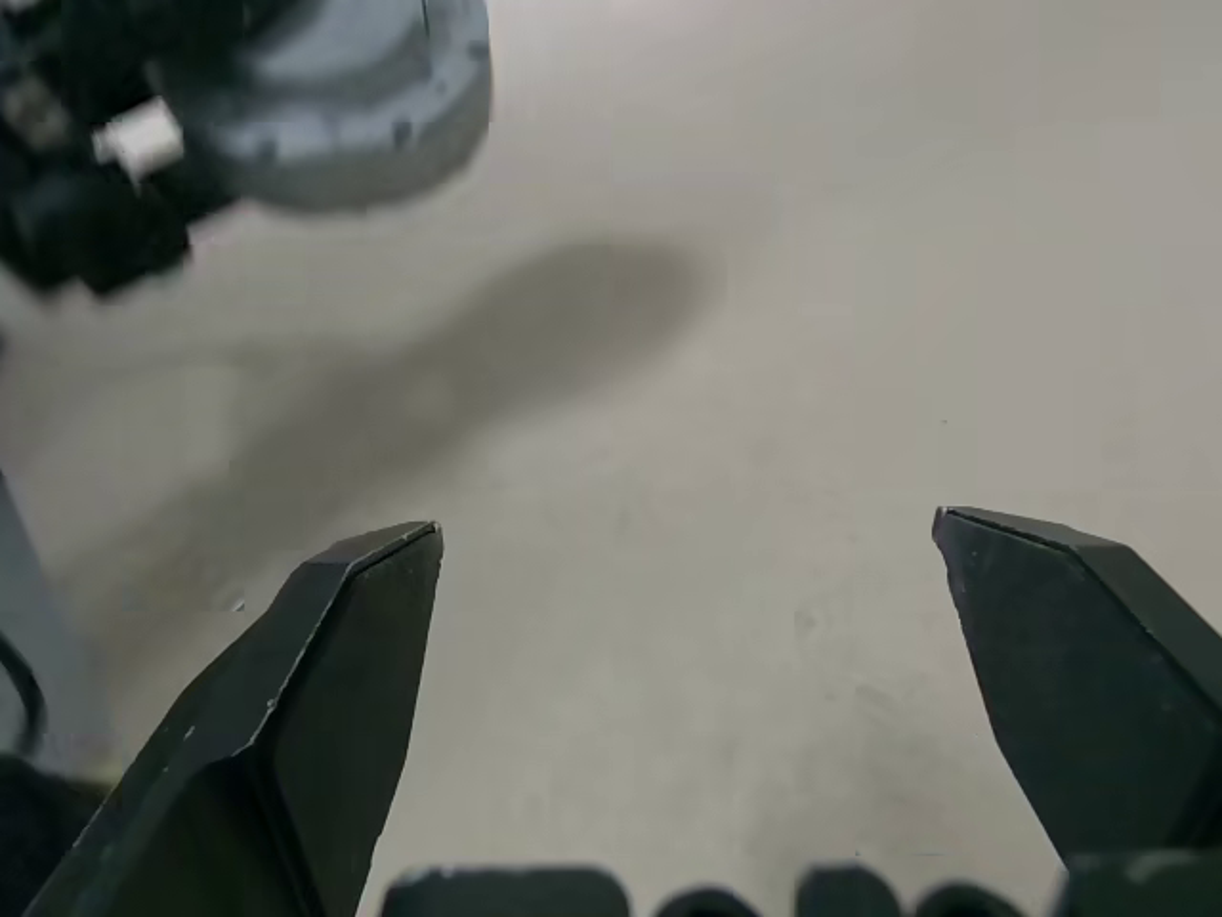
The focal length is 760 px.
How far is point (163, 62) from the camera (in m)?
0.181
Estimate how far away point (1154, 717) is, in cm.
6.5
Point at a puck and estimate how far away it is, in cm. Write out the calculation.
Position in the image: (354, 96)
Edge pixels: (170, 106), (489, 106)
Size in pixels = 489 - 170 = 319 px
Physical size ≈ 8.0 cm
Depth = focal length * physical size / size in pixels = 760 * 8.0 / 319 = 19.1 cm
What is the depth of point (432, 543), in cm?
10.1
